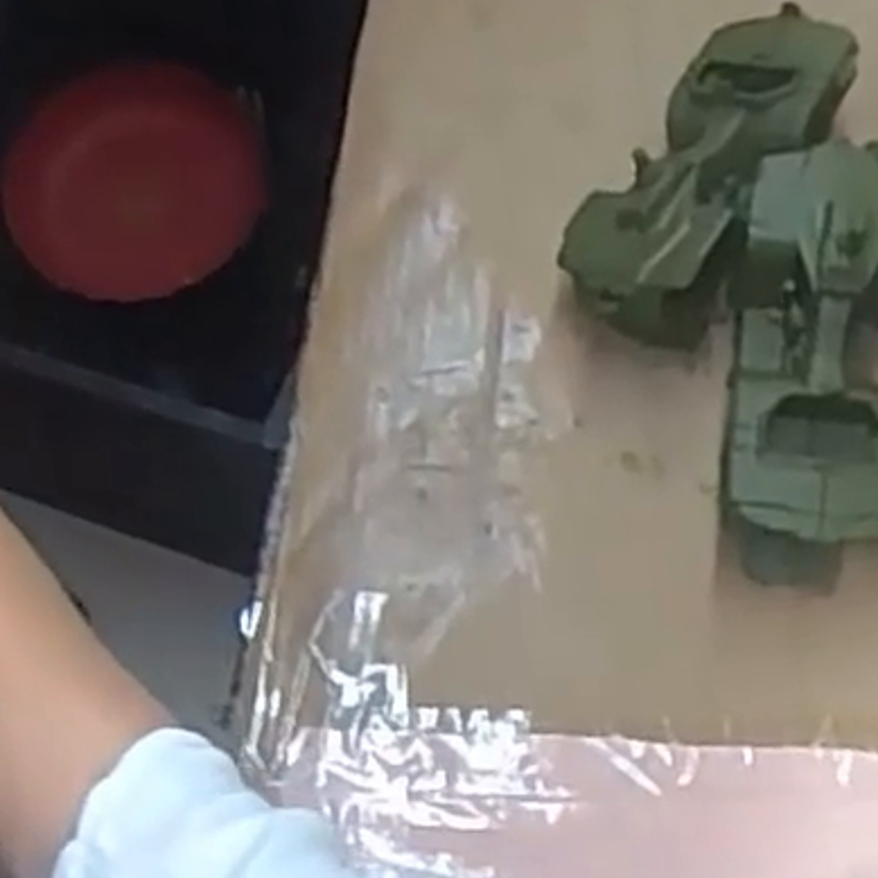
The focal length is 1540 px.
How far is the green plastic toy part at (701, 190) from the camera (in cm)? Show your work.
Edge pixels: (803, 12), (606, 325)
Physical size ≈ 17.7 cm
Apparent size = √((803 − 606)² + (325 − 12)²) = 370 px
Distance = focal length × physical size / apparent size = 1540 × 17.7 / 370 = 73.7 cm
